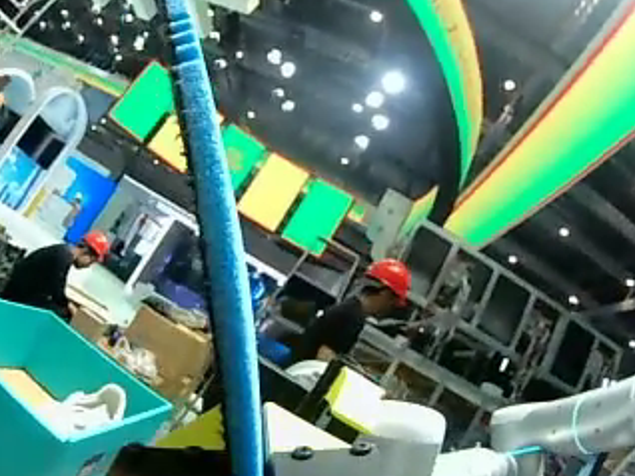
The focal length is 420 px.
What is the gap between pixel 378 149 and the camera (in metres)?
7.232

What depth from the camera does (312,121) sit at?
750.7 cm

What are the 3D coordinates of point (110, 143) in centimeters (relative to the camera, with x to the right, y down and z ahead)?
(-371.0, -176.6, 689.9)

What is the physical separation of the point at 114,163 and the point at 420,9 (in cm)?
566.4

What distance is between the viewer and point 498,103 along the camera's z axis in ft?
17.758

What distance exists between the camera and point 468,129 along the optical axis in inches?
208.27

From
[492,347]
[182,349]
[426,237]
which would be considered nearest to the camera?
[492,347]

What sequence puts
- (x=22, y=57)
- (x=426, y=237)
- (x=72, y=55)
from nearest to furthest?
(x=426, y=237)
(x=22, y=57)
(x=72, y=55)

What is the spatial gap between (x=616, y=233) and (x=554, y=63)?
8.934ft

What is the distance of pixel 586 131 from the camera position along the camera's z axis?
12.895 feet

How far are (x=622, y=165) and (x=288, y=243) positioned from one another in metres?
5.457

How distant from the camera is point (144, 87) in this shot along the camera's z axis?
277.66 inches

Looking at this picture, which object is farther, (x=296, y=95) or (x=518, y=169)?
(x=296, y=95)

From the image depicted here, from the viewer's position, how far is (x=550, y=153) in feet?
14.725

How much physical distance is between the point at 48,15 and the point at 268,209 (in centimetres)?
634.6

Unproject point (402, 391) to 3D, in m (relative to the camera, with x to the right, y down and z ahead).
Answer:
(0.498, 0.861, 2.271)

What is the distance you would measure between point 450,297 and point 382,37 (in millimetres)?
4186

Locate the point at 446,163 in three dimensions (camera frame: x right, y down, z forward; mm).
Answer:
(2066, -1191, 6469)

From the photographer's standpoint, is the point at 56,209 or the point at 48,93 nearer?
the point at 48,93

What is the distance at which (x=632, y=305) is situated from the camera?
5831 millimetres

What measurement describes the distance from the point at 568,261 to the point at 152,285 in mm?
7210

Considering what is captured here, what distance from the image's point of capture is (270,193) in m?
7.552

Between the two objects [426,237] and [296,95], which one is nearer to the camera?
[426,237]
